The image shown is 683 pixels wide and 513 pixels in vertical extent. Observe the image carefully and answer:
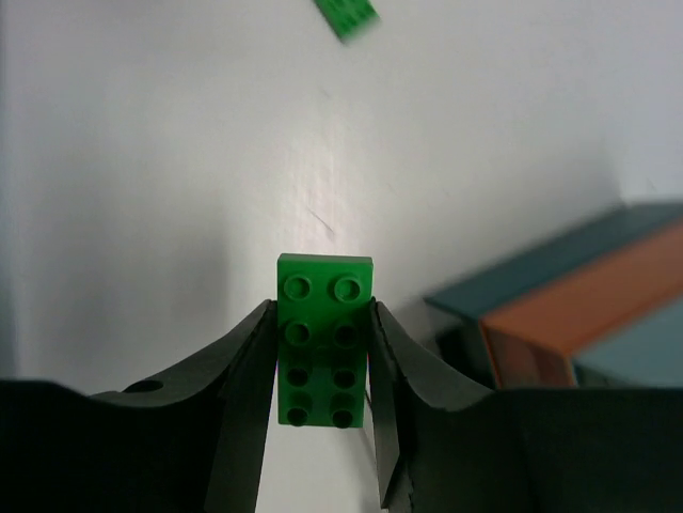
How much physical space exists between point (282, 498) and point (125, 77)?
327 mm

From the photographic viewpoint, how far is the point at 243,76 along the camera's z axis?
29.3cm

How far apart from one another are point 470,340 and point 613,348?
4.33 inches

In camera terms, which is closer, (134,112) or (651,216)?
(134,112)

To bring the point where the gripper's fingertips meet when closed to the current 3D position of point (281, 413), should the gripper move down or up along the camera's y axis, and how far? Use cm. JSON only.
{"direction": "down", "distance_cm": 3.5}

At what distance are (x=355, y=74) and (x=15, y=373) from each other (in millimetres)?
314

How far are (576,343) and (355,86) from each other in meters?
0.23

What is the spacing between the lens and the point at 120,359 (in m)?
0.29

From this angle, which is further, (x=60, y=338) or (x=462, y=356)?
(x=462, y=356)

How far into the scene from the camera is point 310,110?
0.31m

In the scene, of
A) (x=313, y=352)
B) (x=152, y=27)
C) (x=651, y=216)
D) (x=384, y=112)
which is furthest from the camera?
(x=651, y=216)

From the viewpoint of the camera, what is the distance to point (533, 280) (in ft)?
1.02

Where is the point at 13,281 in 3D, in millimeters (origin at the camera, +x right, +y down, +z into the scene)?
(-213, 12, 268)

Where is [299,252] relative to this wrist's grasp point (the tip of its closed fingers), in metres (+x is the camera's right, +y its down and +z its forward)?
(-0.025, -0.024, 0.164)

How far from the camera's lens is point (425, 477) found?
0.200 feet

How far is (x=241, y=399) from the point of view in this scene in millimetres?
89

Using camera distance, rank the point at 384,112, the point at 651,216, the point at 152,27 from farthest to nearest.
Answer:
the point at 651,216
the point at 384,112
the point at 152,27

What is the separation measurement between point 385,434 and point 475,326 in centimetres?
21.4

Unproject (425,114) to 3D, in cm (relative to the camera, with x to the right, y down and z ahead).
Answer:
(6.6, -11.6, 32.9)

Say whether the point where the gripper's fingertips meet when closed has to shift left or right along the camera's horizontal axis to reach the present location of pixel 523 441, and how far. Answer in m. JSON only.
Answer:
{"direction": "right", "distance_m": 0.020}

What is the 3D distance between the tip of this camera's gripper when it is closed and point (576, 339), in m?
0.15

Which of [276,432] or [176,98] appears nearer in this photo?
[176,98]

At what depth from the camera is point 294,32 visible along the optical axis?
0.980ft

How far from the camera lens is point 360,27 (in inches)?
11.90

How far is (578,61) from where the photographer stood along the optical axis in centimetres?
35.9

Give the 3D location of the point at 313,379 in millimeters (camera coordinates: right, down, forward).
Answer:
(-10, 39, 141)

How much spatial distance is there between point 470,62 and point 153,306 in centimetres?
30.6
